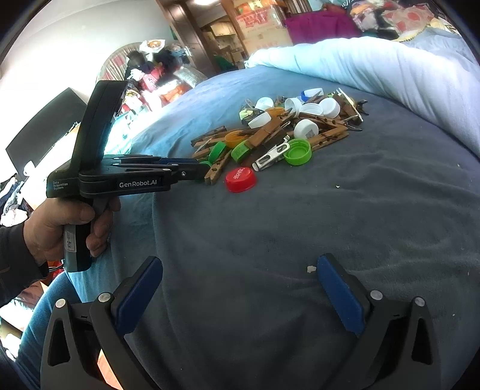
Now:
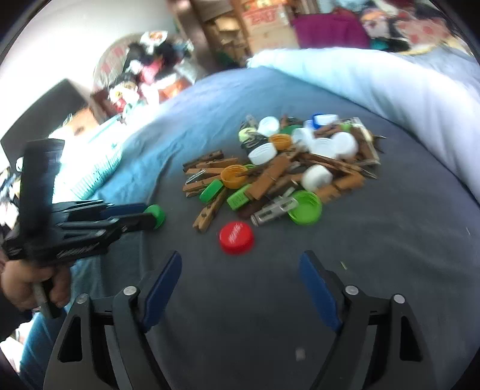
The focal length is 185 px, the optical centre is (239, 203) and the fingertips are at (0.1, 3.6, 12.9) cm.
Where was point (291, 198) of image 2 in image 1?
[284, 143]
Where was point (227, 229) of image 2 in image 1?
[232, 173]
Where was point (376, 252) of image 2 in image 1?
[365, 174]
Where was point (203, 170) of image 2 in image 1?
[209, 140]
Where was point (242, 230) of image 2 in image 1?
[244, 170]
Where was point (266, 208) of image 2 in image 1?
[265, 154]
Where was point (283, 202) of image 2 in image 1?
[278, 147]
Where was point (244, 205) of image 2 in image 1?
[246, 154]
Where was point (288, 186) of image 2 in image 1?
[281, 136]
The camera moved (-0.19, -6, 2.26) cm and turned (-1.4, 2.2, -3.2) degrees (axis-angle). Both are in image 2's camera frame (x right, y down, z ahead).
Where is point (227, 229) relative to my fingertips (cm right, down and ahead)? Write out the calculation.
Match in image 1: (232, 173)
Lens distortion: small
With the camera's turn undone = (232, 173) rotated by (1.4, -2.2, 3.2) degrees = (227, 168)
Parallax in y = 168 - 229 = -61 px
Pixels from centre = 168 - 203 = -35 px
Depth = (focal length × move down - pixels from centre × move ahead) / parallax = (185 × (-6) - (-35) × 2.26) / (-61) = (-1110 - (-79.1)) / (-61) = -1030.9 / (-61) = 16.9 cm
Right of the camera = (x - centre x) × depth / focal length = (227 - 239) × 16.9 / 185 = -1.1 cm
Down from the camera = (y - centre y) × depth / focal length = (229 - 203) × 16.9 / 185 = 2.4 cm
From the fingertips = (right, down, depth) - fingertips = (-1.1, 2.4, 16.9) - (0.1, 3.6, 12.9) = (-1.2, -1.2, 4.0) cm
Between the fingers? no
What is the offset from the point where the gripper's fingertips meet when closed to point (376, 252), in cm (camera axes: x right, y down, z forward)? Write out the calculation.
Match in image 1: (365, 174)
Lens distortion: too large to triangulate
Depth by eye ≈ 11.3 cm
Right of the camera ≈ 10.9 cm
Down from the camera ≈ 3.9 cm
From the fingertips = (right, down, depth) - fingertips = (10.9, 3.9, 11.3) - (0.1, 3.6, 12.9) = (10.8, 0.3, -1.6) cm
Between the fingers? no
